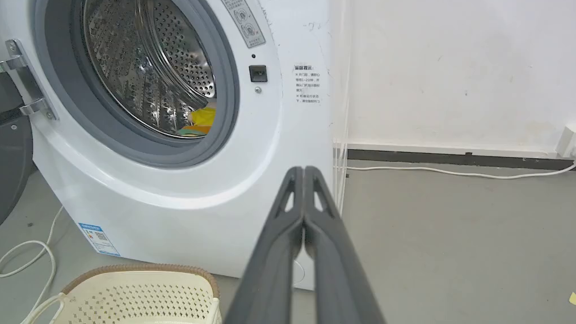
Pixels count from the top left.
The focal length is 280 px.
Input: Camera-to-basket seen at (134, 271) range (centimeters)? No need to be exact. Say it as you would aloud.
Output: fifty-three centimetres
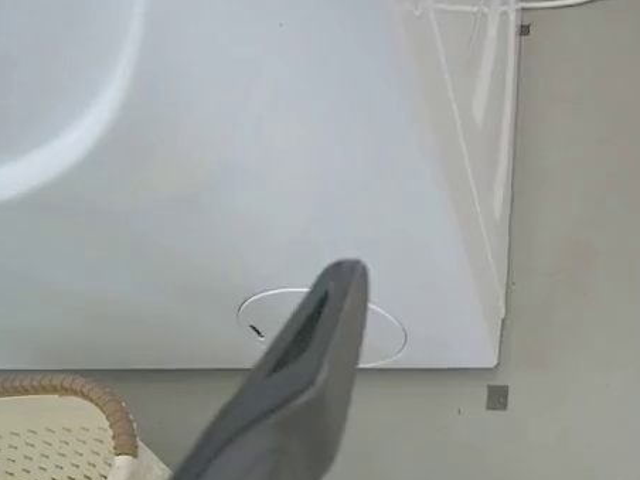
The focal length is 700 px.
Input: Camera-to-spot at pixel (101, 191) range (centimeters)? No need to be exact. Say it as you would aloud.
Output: forty centimetres
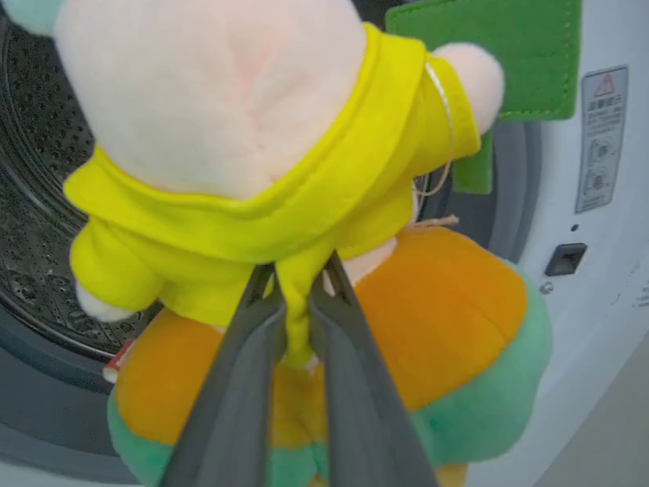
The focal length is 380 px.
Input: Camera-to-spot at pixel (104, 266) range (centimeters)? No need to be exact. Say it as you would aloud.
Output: ten centimetres
